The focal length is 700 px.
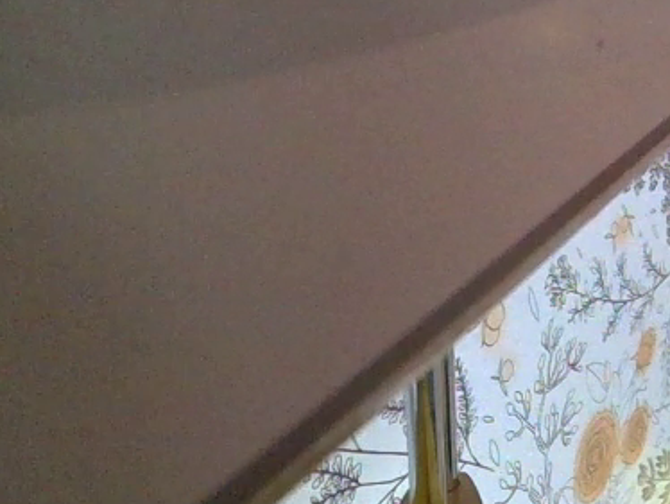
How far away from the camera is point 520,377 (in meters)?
0.213

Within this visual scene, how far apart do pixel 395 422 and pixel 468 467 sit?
41mm

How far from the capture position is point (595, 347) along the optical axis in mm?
250

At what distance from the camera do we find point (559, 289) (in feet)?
0.737

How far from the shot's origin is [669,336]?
1.013 feet

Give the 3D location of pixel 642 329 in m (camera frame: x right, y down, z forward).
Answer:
(0.131, 0.033, 0.283)

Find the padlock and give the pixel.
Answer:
(427, 458)

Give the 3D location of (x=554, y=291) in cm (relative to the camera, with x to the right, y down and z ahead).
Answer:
(7.2, 1.3, 22.2)

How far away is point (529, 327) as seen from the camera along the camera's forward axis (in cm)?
21.3

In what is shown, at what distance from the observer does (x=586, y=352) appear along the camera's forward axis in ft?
0.806

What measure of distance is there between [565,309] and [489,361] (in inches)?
1.83

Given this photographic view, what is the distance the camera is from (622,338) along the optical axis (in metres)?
0.268

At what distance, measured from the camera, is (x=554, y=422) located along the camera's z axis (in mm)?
233
